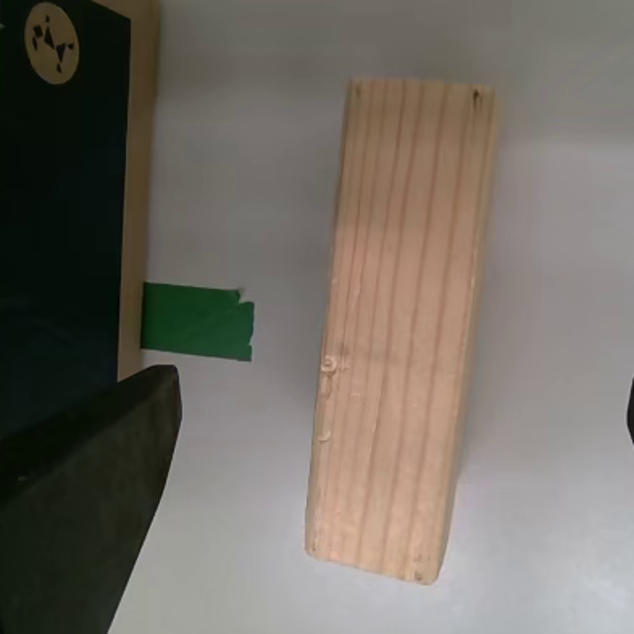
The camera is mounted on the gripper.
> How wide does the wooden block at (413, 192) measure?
I'd estimate 1.5in.
